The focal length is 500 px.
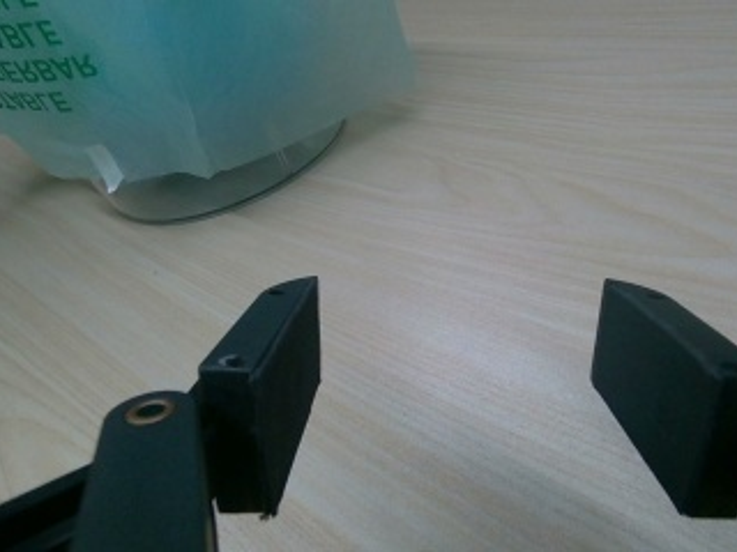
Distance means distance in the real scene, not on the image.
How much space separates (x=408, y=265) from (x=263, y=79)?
10.9 centimetres

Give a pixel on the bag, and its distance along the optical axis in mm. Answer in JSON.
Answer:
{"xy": [155, 70], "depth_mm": 202}

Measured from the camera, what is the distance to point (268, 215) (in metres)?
0.239

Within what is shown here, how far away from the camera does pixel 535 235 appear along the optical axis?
178 millimetres

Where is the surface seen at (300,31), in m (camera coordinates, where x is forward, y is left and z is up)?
(0.220, 0.029, 0.107)

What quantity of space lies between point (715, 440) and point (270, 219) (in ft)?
0.659

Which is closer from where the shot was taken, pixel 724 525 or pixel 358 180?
pixel 724 525

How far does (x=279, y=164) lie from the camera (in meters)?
0.254

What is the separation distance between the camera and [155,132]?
22.4 centimetres

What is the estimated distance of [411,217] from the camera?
8.15 inches

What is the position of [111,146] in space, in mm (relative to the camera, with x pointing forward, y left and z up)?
(234, 115, 59)

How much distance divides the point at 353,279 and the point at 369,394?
5.2 cm

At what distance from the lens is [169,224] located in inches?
10.17

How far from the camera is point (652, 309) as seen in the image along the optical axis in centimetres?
8.0

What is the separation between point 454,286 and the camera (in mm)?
171

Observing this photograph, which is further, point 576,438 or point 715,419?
point 576,438

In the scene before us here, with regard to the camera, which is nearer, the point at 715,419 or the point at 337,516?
the point at 715,419

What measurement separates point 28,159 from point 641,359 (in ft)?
1.428
